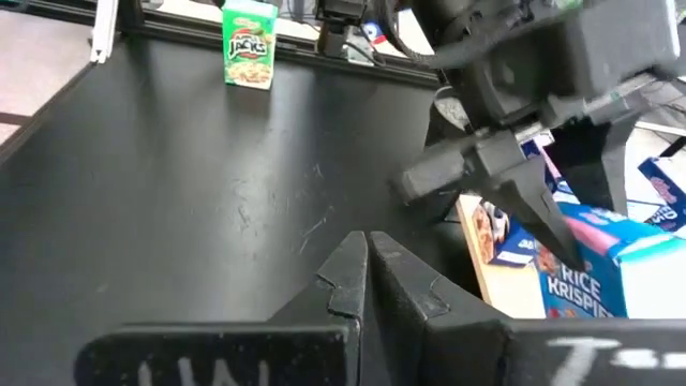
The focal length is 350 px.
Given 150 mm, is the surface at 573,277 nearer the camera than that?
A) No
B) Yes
A
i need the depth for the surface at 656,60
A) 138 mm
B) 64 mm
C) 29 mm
A
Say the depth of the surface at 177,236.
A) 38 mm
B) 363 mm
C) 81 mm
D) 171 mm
B
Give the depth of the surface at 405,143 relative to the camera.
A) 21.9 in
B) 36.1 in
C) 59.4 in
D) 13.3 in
A
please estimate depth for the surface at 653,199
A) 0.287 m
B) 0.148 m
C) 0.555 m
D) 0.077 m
A
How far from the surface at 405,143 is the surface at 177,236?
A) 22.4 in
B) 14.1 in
B
